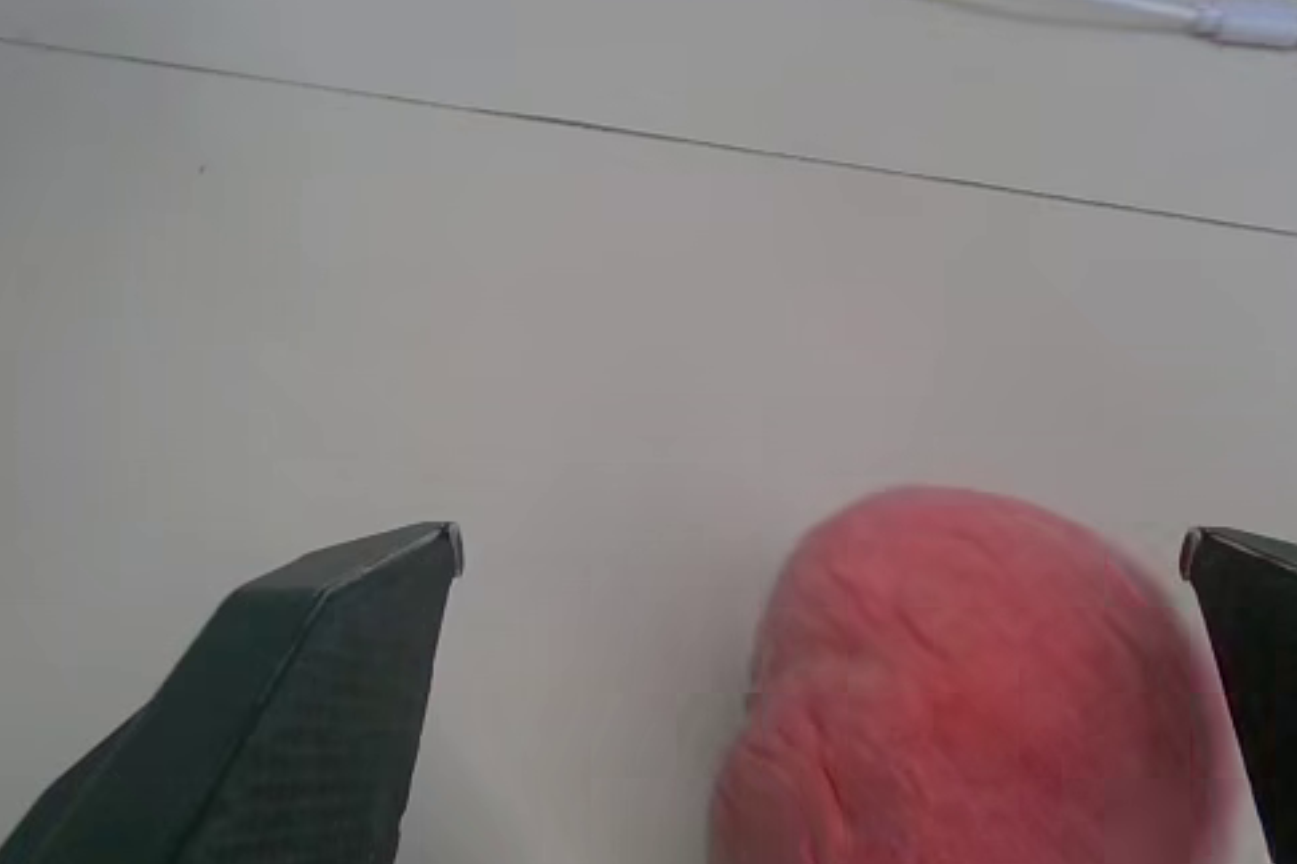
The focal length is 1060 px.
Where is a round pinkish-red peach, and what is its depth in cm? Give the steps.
Location: (977, 761)
Edges: (746, 710), (1225, 836)
Size in the image = sqrt((1225 - 746)^2 + (836 - 710)^2) = 495 px
Physical size: about 4.6 cm
Depth = focal length * physical size / size in the image = 1060 * 4.6 / 495 = 9.9 cm
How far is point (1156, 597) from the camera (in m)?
0.107
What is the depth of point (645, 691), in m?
0.140
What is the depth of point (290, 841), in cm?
6.5
